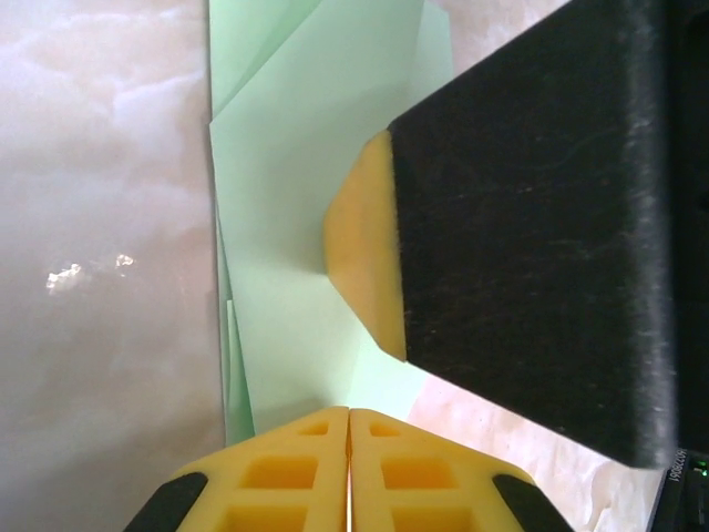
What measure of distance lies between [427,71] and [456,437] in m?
0.12

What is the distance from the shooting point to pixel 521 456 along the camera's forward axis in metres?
0.17

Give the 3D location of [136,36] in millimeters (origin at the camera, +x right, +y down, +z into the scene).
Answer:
(-40, -45, 83)

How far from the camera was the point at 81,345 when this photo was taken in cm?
7.4

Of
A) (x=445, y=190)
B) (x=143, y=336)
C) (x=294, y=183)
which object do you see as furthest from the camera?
(x=294, y=183)

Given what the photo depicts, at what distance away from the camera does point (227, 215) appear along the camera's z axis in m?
0.09

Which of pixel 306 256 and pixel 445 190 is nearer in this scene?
pixel 445 190

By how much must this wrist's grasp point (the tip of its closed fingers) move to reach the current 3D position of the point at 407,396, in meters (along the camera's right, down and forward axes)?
(0.017, 0.003, 0.036)

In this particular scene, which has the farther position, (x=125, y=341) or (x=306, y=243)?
(x=306, y=243)

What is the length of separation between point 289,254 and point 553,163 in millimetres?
67

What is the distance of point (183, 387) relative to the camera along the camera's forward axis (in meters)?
0.09

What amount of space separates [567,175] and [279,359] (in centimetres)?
7.3

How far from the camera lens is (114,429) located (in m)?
0.08

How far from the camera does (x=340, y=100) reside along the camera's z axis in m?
0.12

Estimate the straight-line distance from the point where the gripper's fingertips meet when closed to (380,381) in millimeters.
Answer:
31

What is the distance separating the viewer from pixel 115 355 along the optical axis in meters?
0.08

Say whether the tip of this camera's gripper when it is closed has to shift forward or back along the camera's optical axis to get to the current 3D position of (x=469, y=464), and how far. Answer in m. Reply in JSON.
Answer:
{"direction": "back", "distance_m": 0.027}

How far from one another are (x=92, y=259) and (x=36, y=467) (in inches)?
1.36

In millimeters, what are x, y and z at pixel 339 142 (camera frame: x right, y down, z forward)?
(-2, -34, 117)

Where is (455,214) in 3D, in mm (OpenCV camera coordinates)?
(15, -8, 60)

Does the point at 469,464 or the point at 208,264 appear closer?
the point at 469,464

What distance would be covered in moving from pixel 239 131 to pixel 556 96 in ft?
0.23

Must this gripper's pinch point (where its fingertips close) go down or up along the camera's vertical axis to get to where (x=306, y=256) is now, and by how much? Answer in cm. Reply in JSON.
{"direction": "up", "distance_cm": 3.7}

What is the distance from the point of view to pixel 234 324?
9.4 centimetres

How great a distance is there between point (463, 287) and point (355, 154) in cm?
7.0

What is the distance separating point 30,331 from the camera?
0.07m

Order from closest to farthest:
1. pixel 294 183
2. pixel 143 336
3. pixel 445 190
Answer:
pixel 445 190, pixel 143 336, pixel 294 183
